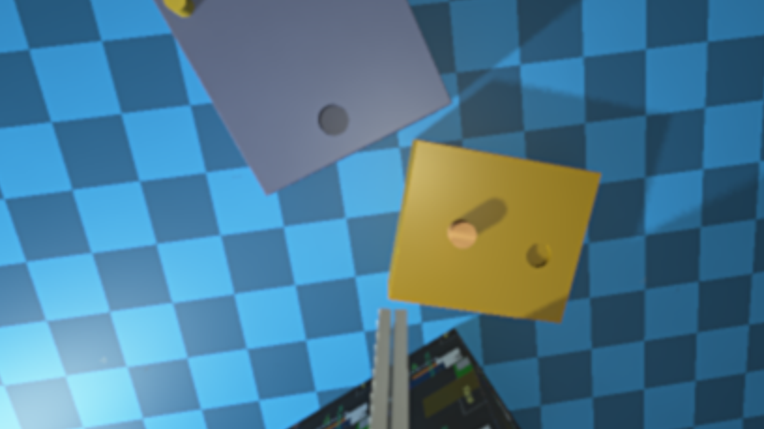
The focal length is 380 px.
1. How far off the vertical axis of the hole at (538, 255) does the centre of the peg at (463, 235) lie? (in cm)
roughly 4.6 cm
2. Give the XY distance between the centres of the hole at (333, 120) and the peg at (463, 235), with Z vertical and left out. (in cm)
roughly 8.3 cm
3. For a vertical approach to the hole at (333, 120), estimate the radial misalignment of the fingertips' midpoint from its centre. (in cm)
roughly 6.6 cm
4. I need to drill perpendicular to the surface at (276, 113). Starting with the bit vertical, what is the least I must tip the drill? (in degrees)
roughly 0°
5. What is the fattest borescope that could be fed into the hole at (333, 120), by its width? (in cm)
roughly 1.3 cm
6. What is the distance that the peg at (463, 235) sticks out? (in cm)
roughly 0.9 cm
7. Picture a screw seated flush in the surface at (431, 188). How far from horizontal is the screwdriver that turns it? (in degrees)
roughly 90°
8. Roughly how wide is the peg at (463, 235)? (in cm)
roughly 1.3 cm
